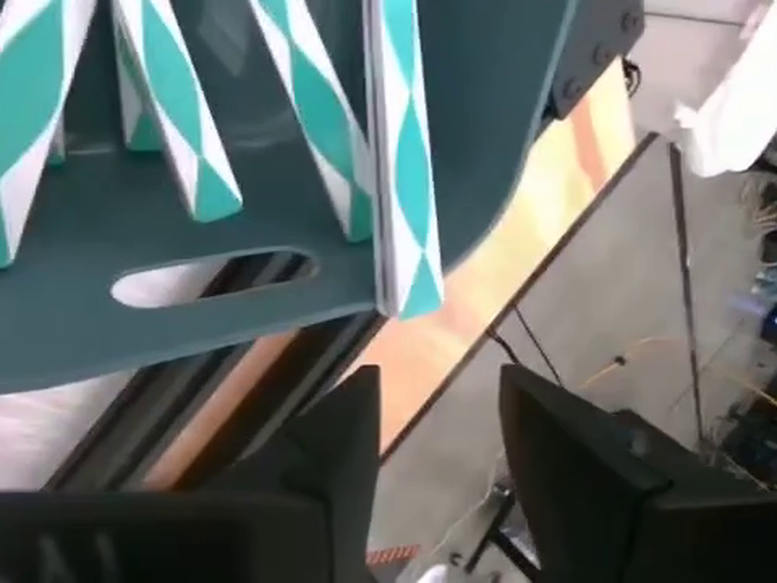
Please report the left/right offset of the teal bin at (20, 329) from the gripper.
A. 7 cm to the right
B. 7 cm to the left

B

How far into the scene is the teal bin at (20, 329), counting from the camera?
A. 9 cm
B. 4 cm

A

